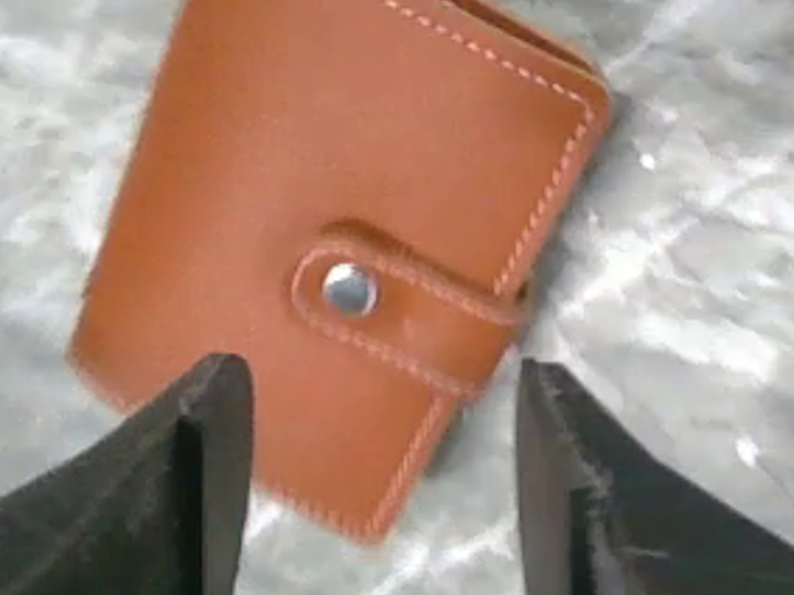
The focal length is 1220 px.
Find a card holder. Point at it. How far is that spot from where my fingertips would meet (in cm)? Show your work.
Where the fingertips would meet: pixel (381, 388), depth ~ 14.9 cm
Card holder: pixel (368, 136), depth ~ 20.9 cm
Forward = object depth - fingertip depth = 20.9 - 14.9 = 6.0 cm
Right of the fingertips ~ -0.5 cm
Down from the fingertips ~ -3.6 cm
Straight-line distance = sqrt(forward**2 + right**2 + down**2) = sqrt(6.0**2 + (-0.5)**2 + (-3.6)**2) = 7.0 cm
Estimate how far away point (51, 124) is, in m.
0.251
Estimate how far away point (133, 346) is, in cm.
24.1
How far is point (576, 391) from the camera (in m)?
0.130
